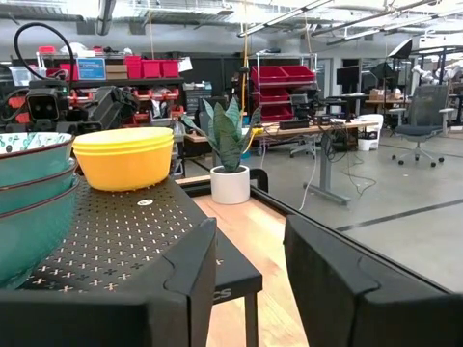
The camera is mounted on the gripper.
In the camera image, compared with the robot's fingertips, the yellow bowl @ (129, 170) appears higher.
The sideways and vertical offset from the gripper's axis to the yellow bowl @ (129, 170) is 0.108 m left and 0.058 m down.
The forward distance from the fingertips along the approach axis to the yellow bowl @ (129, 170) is 0.228 m.
